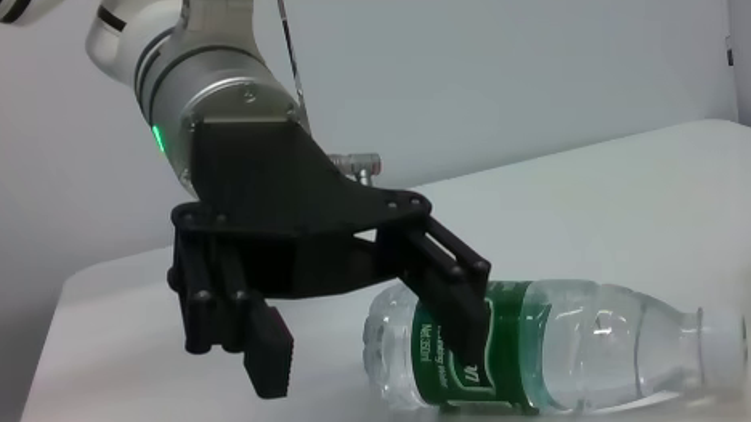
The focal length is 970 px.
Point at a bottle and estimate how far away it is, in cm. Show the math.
Position in the image: (573, 345)
Opposite edges: (365, 347), (745, 347)
Apparent size = 745 - 365 = 380 px
Real size: about 17.8 cm
Distance = focal length * real size / apparent size = 970 * 17.8 / 380 = 45.4 cm
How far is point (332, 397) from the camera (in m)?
0.521
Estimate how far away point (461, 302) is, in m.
0.335
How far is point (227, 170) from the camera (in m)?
0.357
